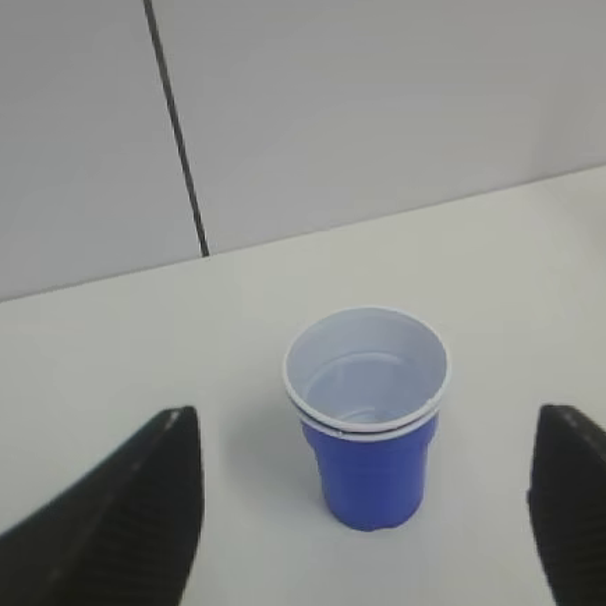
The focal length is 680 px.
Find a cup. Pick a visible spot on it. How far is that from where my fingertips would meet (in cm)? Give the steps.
Where the fingertips would meet: at (365, 455), depth: about 12.0 cm
Cup: at (367, 371), depth: about 31.4 cm
Ahead = object depth - fingertip depth = 31.4 - 12.0 = 19.4 cm
Right of the fingertips: about 0.4 cm
Down from the fingertips: about 1.2 cm
Total distance = sqrt(ahead^2 + right^2 + down^2) = sqrt(19.4^2 + 0.4^2 + 1.2^2) = 19.4 cm
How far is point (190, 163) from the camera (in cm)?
46.3
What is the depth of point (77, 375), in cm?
41.4
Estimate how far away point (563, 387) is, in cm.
38.7
